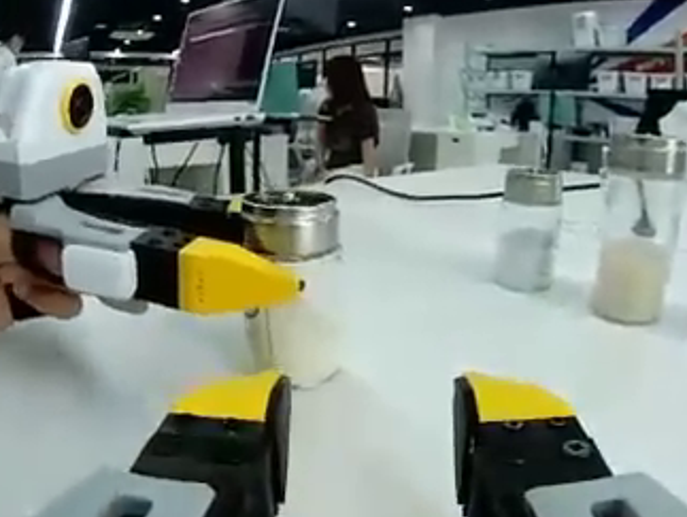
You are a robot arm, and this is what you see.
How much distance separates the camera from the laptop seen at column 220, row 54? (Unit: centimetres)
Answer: around 78.9 centimetres
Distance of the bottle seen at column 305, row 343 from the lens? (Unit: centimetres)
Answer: around 19.8 centimetres
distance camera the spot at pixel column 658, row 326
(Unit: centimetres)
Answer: around 24.0 centimetres
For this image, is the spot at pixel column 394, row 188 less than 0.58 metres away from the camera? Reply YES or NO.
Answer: NO
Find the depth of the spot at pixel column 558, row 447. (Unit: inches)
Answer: around 2.8 inches
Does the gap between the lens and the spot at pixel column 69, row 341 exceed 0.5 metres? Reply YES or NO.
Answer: NO
